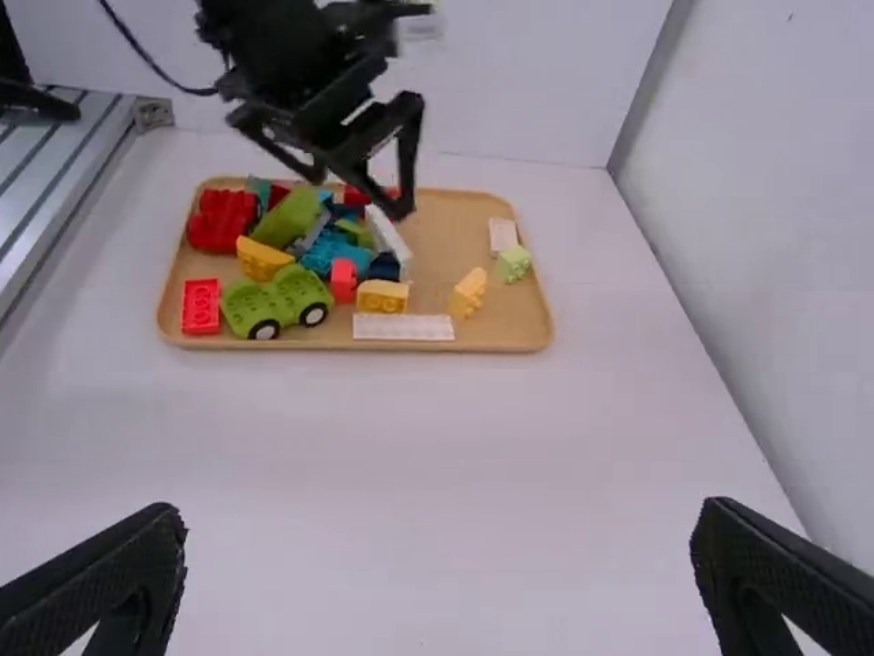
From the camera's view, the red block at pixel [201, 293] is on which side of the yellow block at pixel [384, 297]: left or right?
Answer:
left
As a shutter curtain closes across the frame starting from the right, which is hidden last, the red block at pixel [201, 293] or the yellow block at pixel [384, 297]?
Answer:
the red block
